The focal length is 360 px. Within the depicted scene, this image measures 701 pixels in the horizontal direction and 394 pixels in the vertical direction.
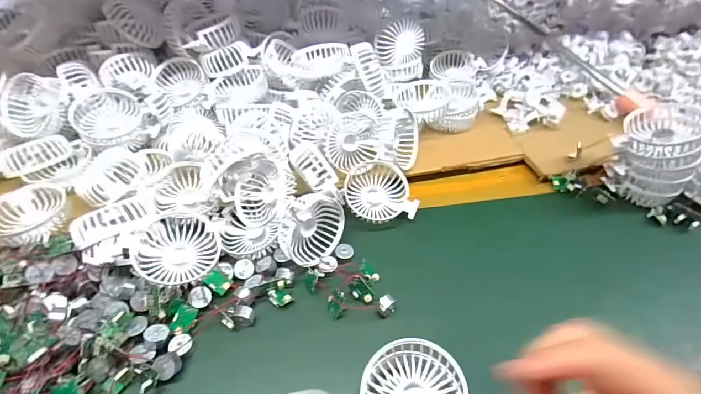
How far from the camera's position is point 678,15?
875 millimetres

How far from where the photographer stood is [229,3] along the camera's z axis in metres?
0.646

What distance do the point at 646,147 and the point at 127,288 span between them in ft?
2.196

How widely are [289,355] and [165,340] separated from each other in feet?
0.427

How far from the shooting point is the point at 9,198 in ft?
1.565

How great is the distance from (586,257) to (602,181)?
119 mm

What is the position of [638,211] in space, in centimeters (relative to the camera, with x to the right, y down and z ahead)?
(42.6, 2.2, 52.1)

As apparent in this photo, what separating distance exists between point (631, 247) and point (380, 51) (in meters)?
0.498

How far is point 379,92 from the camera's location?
57.8cm

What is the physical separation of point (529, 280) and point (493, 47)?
20.69 inches

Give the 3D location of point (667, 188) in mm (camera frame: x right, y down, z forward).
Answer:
(484, -13, 538)

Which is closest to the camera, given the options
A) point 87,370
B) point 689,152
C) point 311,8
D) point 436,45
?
point 87,370

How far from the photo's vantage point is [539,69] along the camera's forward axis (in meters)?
0.727

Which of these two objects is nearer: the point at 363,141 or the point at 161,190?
the point at 161,190

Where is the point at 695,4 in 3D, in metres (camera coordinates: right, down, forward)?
(0.837, -0.467, 0.868)

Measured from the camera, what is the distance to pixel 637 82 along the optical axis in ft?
2.398

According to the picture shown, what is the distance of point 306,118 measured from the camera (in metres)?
0.525

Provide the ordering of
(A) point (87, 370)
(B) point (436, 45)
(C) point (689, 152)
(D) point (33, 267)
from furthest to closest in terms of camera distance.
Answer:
(B) point (436, 45) > (C) point (689, 152) > (D) point (33, 267) > (A) point (87, 370)

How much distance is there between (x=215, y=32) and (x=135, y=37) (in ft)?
0.456

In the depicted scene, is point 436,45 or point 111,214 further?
point 436,45

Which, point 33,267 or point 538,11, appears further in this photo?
point 538,11

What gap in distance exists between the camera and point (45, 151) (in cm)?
52.2

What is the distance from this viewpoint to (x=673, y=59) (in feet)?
2.481
